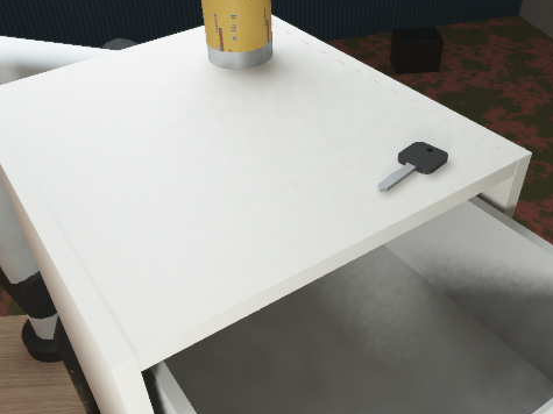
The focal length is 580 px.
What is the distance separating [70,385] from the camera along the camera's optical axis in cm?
89.3

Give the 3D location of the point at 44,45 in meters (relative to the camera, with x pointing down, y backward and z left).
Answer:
(-0.191, -0.689, 0.275)

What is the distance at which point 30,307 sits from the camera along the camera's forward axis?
33.06 inches

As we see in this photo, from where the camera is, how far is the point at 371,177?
362 mm

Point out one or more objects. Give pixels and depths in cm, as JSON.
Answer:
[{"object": "key", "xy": [413, 162], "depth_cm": 36.6}]

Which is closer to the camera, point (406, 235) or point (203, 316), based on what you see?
point (203, 316)

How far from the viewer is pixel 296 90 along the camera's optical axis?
452 mm

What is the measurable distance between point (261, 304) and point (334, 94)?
0.207 meters

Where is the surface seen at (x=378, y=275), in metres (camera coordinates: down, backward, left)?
(0.056, -0.479, -0.084)

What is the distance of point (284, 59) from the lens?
1.621 ft

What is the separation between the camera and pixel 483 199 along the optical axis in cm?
40.9

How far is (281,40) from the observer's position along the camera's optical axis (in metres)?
0.526

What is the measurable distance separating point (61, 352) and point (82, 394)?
3.55 inches

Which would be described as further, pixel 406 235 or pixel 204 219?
pixel 406 235

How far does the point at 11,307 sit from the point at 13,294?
1501 millimetres

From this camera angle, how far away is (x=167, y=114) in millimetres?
431

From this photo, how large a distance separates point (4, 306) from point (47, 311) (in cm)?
151.5
